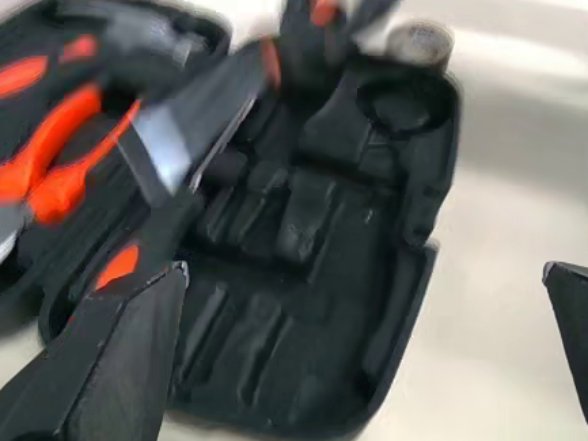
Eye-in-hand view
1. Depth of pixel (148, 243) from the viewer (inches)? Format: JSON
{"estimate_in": 9.0}
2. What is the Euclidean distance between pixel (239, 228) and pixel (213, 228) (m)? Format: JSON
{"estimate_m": 0.012}
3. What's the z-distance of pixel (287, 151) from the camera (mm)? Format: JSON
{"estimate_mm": 289}
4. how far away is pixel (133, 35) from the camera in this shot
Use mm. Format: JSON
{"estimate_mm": 348}
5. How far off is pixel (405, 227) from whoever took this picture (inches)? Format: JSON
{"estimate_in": 9.6}
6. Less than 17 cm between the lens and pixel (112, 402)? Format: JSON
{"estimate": true}
